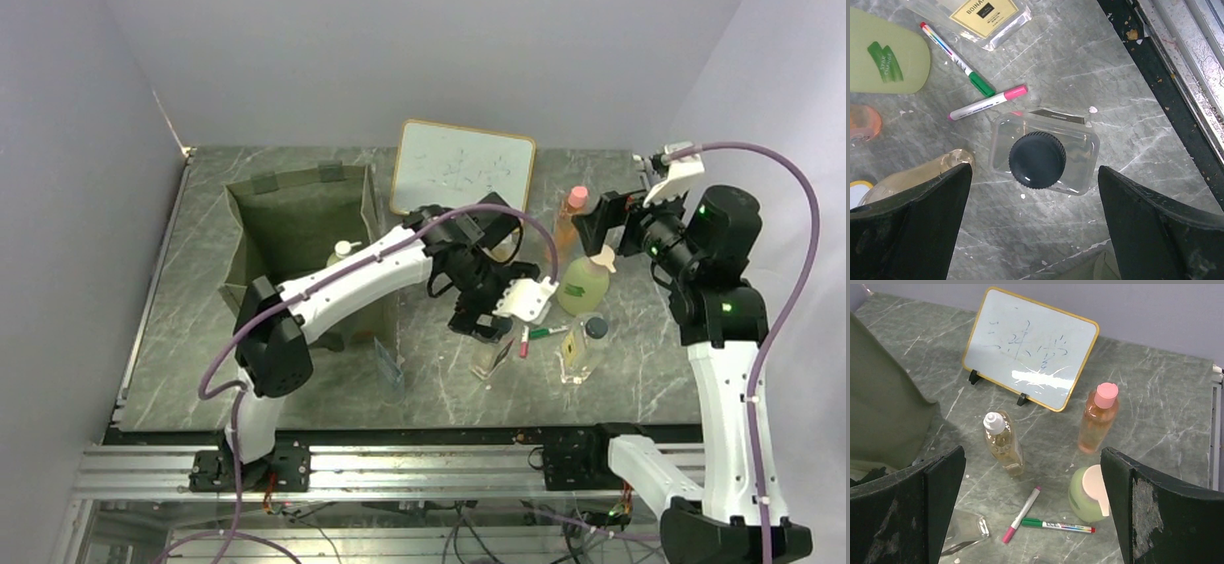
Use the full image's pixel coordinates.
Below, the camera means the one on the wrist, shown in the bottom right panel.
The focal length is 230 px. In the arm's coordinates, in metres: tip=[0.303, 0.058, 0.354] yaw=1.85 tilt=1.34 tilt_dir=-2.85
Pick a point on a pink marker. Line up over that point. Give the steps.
Pink marker: at (1022, 515)
Where the gripper would land: (1050, 506)
Gap right in the picture ~ -0.055 m
Gap up in the picture ~ -0.017 m
Picture right, in the arm's axes = (cos(yaw), sin(yaw)) = (cos(1.85), sin(1.85)) = (-0.276, 0.961)
Picture up, in the arm's axes = (-sin(yaw), cos(yaw)) = (-0.961, -0.276)
Move = gap right * picture right + gap up * picture up = -0.055 * (-0.276, 0.961) + (-0.017) * (-0.961, -0.276) = (0.032, -0.048) m
New position = tip + move = (0.303, 0.058) + (0.032, -0.048) = (0.335, 0.010) m
Distance to move = sqrt(0.032**2 + (-0.048)**2) = 0.058 m
Lined up already (within 0.02 m)? 0.058 >= 0.02, so no
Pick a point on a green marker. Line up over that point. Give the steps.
Green marker: at (1057, 524)
Where the gripper would land: (1050, 506)
Gap right in the picture ~ 0.013 m
Gap up in the picture ~ -0.035 m
Picture right, in the arm's axes = (cos(yaw), sin(yaw)) = (cos(1.85), sin(1.85)) = (-0.276, 0.961)
Picture up, in the arm's axes = (-sin(yaw), cos(yaw)) = (-0.961, -0.276)
Move = gap right * picture right + gap up * picture up = 0.013 * (-0.276, 0.961) + (-0.035) * (-0.961, -0.276) = (0.030, 0.022) m
New position = tip + move = (0.303, 0.058) + (0.030, 0.022) = (0.333, 0.080) m
Distance to move = sqrt(0.030**2 + 0.022**2) = 0.037 m
Lined up already (within 0.02 m)? 0.037 >= 0.02, so no
